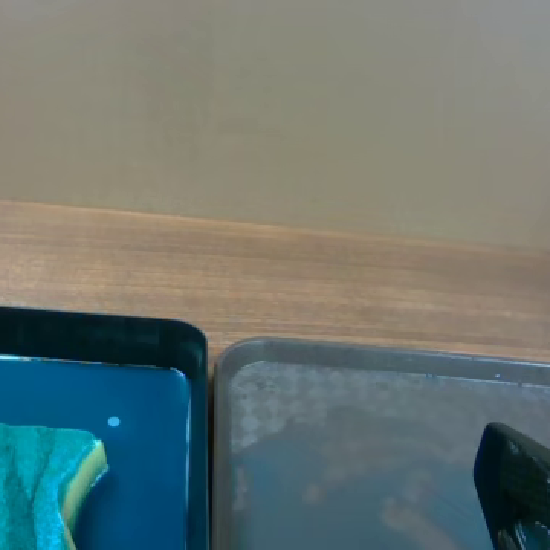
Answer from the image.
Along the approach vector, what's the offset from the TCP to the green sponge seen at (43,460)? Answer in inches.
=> 4.5 inches
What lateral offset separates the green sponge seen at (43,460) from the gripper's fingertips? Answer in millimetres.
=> left: 95 millimetres
